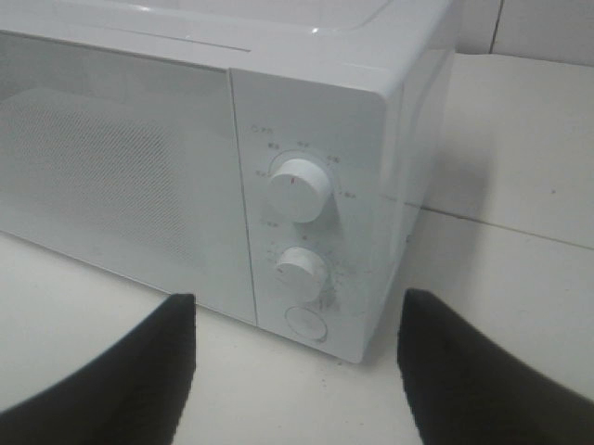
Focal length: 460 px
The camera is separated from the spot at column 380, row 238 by 30.6 centimetres.
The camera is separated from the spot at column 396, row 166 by 29.9 centimetres.
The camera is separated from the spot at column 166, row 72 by 28.1 centimetres.
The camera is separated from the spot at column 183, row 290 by 41.2 centimetres.
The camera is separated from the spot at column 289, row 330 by 38.0 centimetres.
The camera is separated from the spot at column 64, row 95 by 33.0 centimetres.
